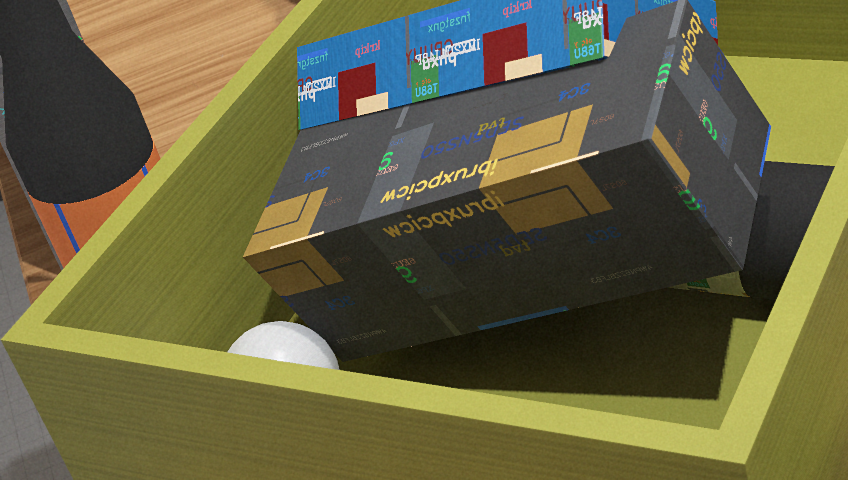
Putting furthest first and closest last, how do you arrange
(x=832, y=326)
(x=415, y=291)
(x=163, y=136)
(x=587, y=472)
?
(x=163, y=136) > (x=415, y=291) > (x=832, y=326) > (x=587, y=472)

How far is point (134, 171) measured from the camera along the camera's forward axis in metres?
0.731

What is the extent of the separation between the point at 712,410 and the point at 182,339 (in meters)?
0.231

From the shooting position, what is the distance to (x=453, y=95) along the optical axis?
701 millimetres

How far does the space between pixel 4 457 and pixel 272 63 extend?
1.268 metres

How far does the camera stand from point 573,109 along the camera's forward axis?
639 millimetres

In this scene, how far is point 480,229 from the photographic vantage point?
2.157ft

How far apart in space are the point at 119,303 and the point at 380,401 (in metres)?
0.169

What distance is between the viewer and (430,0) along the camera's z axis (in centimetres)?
90.1

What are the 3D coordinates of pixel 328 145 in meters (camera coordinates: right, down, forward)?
(-0.042, -0.042, 0.736)

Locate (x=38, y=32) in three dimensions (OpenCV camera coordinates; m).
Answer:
(-0.160, -0.086, 0.694)

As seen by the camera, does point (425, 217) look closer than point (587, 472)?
No

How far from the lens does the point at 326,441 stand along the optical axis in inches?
23.56

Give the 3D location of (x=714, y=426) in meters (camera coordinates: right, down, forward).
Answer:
(0.119, 0.077, 0.687)

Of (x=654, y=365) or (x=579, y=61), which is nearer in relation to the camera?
(x=579, y=61)

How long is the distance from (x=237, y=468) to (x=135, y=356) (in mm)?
58

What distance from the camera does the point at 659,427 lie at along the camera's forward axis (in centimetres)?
52.9

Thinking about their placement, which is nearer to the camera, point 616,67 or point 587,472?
point 587,472

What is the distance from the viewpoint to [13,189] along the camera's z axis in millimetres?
973

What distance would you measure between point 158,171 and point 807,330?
299mm

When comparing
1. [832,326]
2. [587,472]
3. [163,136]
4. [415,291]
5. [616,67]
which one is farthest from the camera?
[163,136]

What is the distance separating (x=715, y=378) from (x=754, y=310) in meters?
0.045

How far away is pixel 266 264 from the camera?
71.2cm
